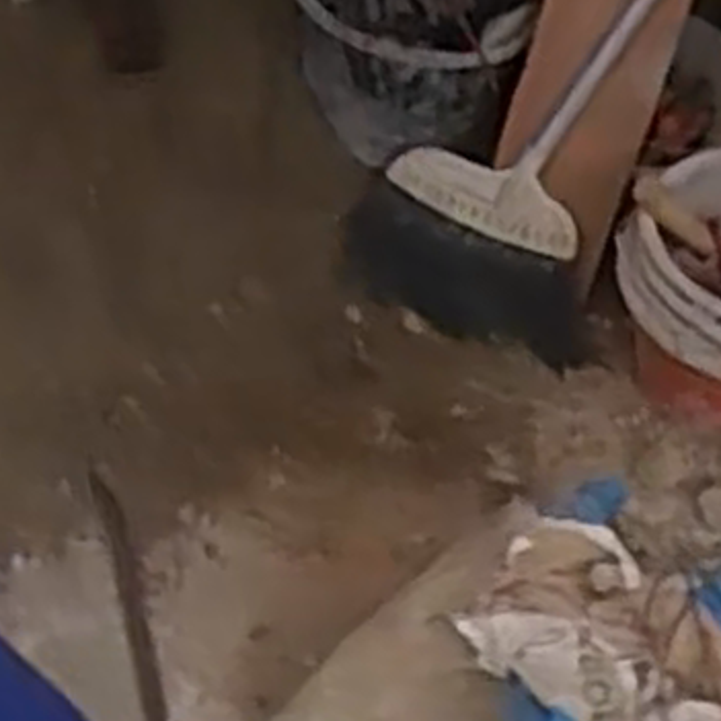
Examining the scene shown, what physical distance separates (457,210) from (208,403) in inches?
15.00

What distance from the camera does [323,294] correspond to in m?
2.090

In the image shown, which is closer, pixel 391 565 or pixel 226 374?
pixel 391 565

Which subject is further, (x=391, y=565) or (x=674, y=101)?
(x=674, y=101)

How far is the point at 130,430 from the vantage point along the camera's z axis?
192.5 centimetres

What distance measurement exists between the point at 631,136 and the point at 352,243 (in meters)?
0.383

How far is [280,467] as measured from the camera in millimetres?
1906

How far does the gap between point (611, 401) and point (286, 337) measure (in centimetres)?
40.8

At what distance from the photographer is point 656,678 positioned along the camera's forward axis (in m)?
1.293

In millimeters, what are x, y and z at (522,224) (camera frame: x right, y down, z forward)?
(195, -162, 1960)

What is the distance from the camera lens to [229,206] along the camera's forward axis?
2.119 m

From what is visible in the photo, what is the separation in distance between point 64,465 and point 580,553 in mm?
812

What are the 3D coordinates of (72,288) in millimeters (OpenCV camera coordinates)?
(-349, -86, 2032)

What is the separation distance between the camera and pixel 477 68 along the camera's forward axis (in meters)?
1.974

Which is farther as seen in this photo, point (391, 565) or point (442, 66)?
point (442, 66)

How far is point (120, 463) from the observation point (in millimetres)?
1905

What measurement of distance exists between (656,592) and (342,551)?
577mm

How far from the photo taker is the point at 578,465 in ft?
6.311

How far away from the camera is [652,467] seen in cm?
189.8

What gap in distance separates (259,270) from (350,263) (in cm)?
11.5

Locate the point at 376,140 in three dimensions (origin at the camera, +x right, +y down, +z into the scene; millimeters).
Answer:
(22, -281, 2121)
